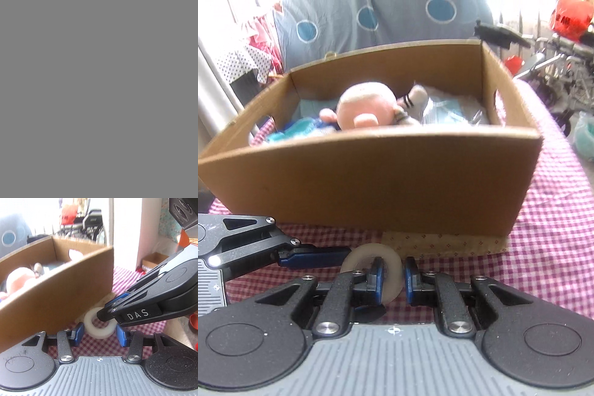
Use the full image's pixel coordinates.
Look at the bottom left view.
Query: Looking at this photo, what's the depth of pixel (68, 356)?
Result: 0.063 m.
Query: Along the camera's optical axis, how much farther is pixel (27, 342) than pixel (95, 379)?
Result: 0.030 m.
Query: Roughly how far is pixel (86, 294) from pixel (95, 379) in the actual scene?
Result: 0.182 m.
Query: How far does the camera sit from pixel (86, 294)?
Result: 0.220 m.
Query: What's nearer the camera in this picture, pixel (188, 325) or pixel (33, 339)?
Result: Pixel (33, 339).
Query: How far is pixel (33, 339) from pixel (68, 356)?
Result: 0.042 m.
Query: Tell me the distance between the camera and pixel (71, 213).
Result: 1.085 m.
